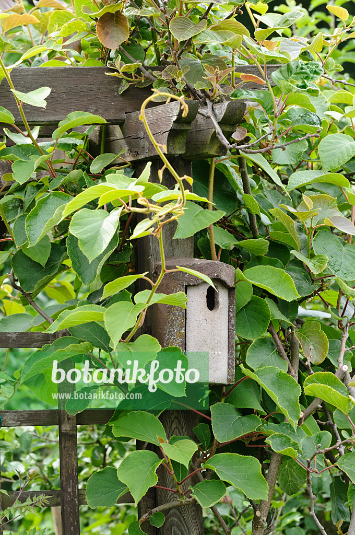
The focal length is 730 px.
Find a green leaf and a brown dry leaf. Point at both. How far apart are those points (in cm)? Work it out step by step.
Green leaf: pixel (280, 390), depth ~ 202.9 cm
Brown dry leaf: pixel (113, 29), depth ~ 209.6 cm
Gap in the image plane ~ 111.9 cm
Depth gap = 209.6 - 202.9 = 6.7 cm
Total distance = sqrt(gap in the image plane**2 + depth gap**2) = sqrt(111.9**2 + 6.7**2) = 112.1 cm
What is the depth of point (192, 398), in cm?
219.9
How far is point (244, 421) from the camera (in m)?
2.081
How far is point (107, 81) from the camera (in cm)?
223.2
